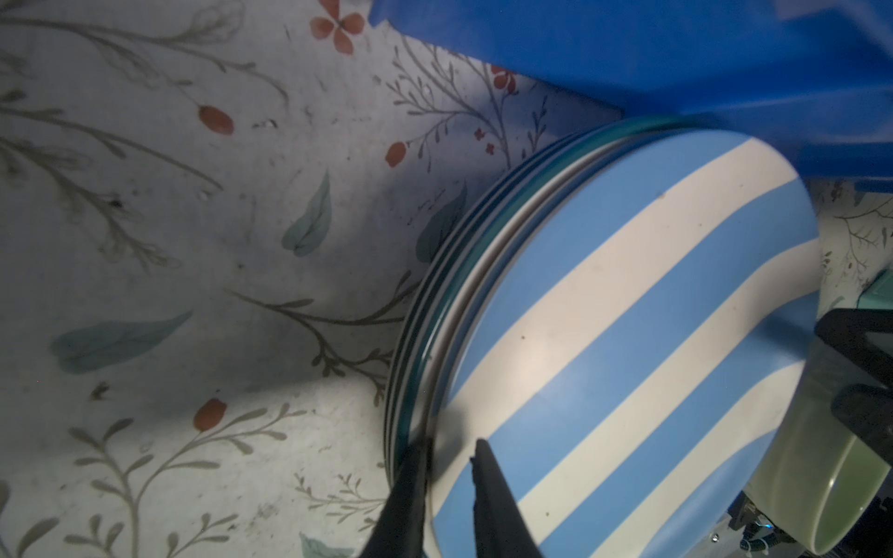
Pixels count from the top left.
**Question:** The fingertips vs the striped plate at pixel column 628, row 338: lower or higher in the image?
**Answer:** The fingertips are lower in the image.

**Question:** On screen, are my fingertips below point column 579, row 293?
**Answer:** Yes.

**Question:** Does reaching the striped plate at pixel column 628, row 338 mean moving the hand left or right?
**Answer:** Right, that's it.

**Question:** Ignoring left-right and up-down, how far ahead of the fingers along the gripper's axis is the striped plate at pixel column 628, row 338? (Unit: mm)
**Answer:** Around 36 mm forward.

